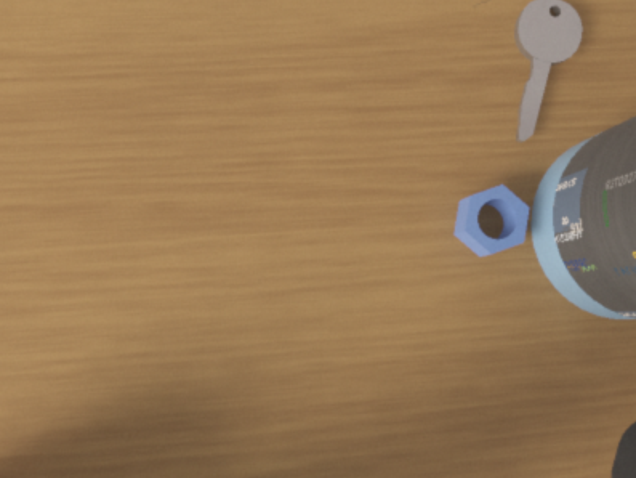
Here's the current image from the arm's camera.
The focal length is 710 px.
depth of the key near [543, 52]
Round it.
0.24m.
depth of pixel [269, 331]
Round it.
0.22m.
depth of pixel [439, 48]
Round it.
0.24m.
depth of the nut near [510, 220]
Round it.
0.23m.
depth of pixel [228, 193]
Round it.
0.22m.
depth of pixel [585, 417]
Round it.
0.23m.
